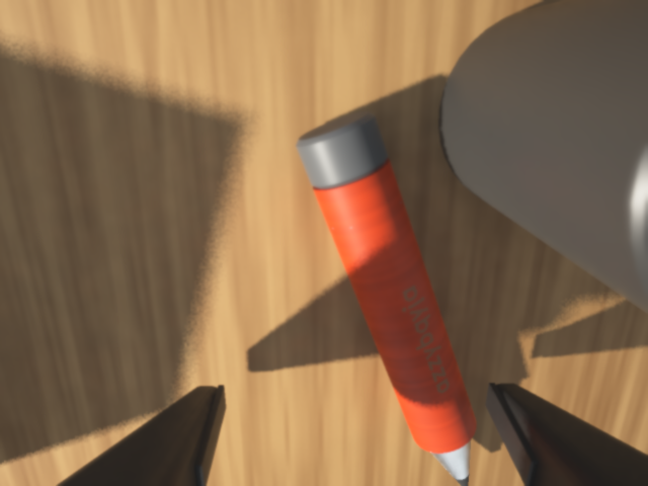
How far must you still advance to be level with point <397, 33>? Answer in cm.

roughly 1.2 centimeters

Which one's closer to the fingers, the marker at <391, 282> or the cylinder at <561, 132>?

the marker

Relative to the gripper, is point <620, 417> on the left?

no

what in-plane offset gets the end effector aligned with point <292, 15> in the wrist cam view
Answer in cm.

1.5 centimeters left, 8.7 centimeters up

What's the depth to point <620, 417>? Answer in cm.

roughly 14.0 centimeters

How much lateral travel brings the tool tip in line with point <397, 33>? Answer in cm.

0.7 centimeters right

